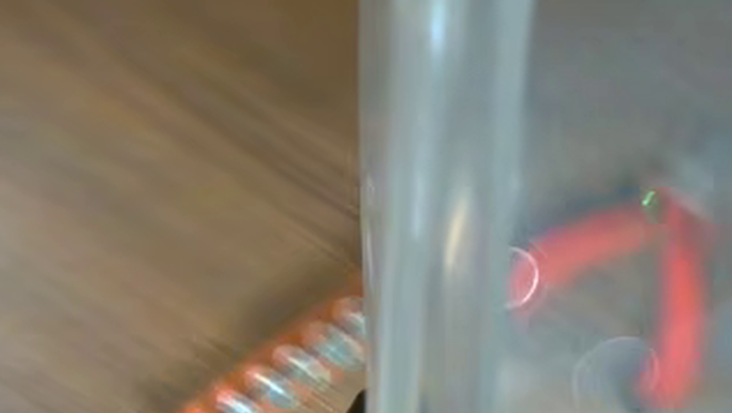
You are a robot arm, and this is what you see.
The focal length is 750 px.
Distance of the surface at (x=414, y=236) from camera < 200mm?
no
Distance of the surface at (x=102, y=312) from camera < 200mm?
no
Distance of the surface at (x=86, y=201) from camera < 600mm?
yes
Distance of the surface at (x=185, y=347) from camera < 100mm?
no
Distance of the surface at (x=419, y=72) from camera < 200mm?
no
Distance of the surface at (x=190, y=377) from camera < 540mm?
yes
